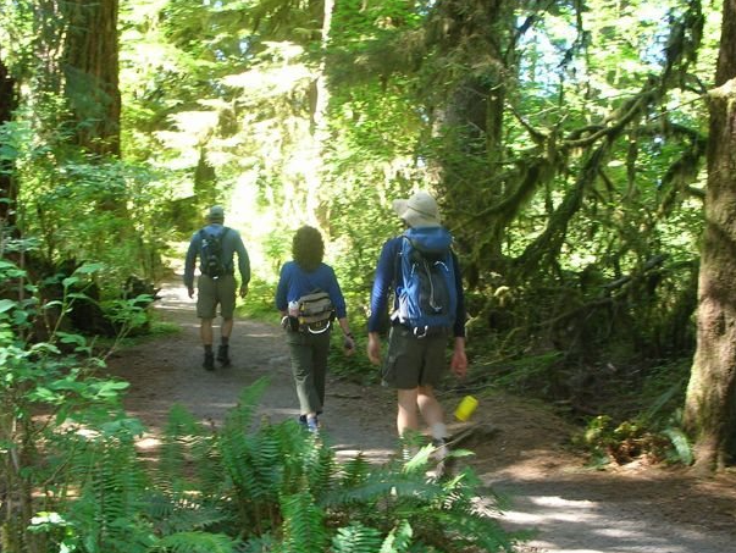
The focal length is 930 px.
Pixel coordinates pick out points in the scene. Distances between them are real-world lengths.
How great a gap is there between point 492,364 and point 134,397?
4.60 metres

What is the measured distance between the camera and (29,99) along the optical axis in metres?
12.3

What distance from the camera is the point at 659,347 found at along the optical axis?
11.6 metres

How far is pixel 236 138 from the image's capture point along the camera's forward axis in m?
22.2

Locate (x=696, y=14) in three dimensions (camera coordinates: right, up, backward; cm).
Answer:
(305, 243, -887)

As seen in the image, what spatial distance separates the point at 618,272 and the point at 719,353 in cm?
397

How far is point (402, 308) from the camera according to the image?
23.7 ft

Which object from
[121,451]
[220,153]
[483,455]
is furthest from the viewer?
[220,153]

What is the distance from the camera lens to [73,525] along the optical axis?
3865mm

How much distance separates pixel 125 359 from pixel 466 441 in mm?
5623

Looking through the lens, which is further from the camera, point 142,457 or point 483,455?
point 483,455

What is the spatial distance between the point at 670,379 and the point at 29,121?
8333mm

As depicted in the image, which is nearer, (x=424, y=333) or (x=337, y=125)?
(x=424, y=333)

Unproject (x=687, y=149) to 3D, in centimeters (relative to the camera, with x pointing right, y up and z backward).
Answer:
(365, 144, -1081)

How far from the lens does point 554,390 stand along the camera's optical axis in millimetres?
11115

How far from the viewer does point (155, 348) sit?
1383 centimetres

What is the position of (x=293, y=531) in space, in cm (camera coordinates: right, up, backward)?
(-35, -120, -433)

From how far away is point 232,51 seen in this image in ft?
89.1

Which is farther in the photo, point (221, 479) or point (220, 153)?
point (220, 153)

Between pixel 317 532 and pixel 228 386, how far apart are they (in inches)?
293

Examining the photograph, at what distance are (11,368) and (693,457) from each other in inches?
245

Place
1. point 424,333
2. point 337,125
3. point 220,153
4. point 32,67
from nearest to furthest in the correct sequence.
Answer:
1. point 424,333
2. point 32,67
3. point 337,125
4. point 220,153

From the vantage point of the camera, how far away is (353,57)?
13571 mm
